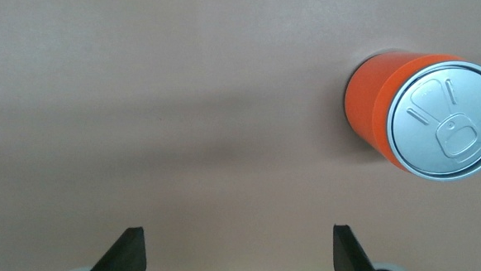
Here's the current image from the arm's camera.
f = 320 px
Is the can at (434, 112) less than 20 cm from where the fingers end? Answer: nope
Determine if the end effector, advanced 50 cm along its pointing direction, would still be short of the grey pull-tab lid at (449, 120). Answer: nope
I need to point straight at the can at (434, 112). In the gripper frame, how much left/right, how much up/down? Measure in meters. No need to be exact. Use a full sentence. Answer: Aligning the claw with the can at (434, 112) in the end effector's frame takes 0.24 m to the right and 0.03 m up.
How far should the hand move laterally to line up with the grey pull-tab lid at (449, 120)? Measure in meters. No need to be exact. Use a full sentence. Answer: The lateral shift required before the jaws line up with the grey pull-tab lid at (449, 120) is 0.26 m to the right.
